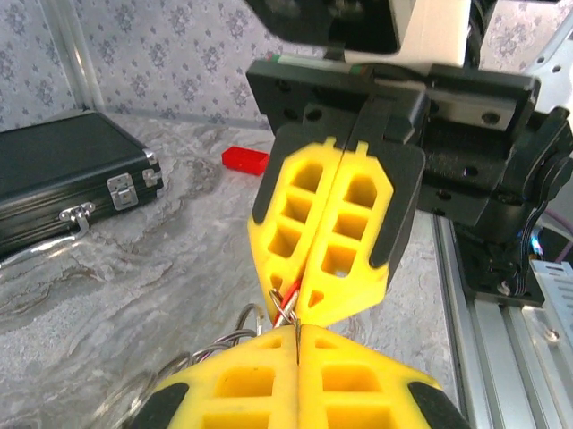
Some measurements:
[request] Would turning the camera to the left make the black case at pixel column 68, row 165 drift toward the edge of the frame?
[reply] No.
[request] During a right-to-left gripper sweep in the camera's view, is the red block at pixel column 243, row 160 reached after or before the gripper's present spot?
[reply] After.
